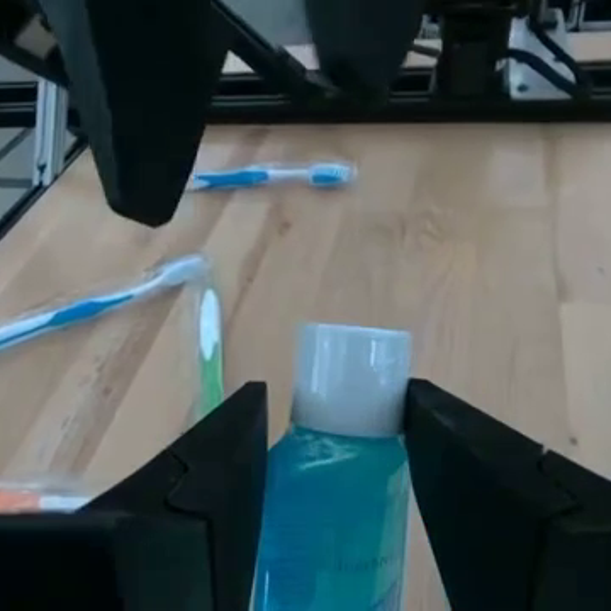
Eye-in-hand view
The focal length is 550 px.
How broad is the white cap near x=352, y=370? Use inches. Approx. 0.8 in.
